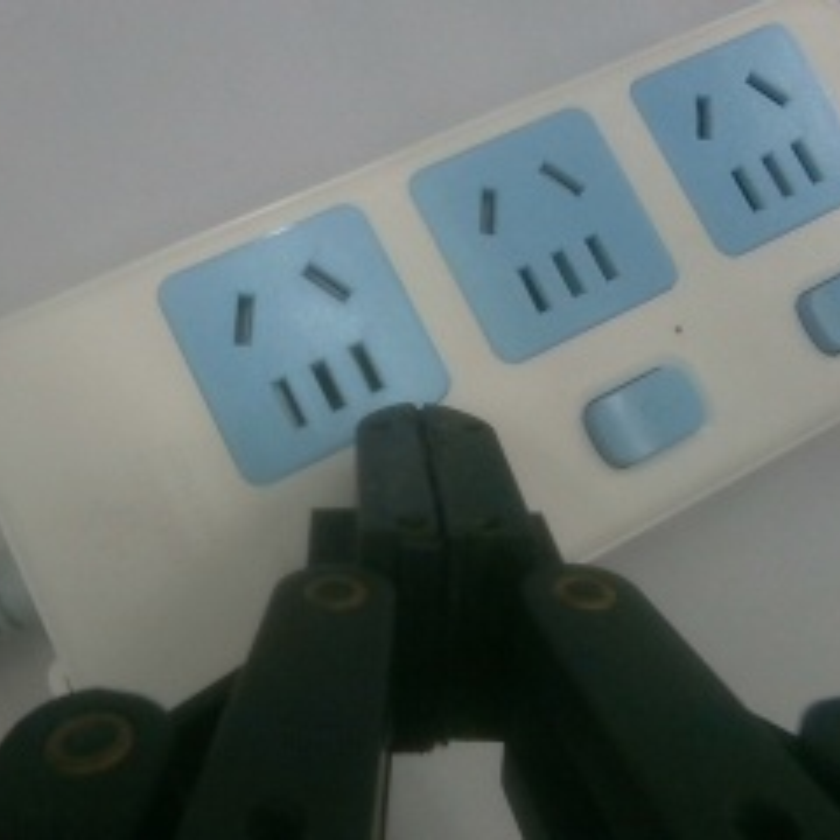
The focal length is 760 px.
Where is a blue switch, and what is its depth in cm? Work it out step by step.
Location: (645, 414)
Endpoints: (593, 444), (696, 390)
Apparent size = sqrt((696 - 593)^2 + (444 - 390)^2) = 116 px
Actual size: about 1.9 cm
Depth = focal length * actual size / apparent size = 760 * 1.9 / 116 = 12.4 cm
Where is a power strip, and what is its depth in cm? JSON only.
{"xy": [673, 260], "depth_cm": 12.2}
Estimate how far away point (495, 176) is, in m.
0.121
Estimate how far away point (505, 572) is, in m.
0.076
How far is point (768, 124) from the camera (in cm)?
12.8
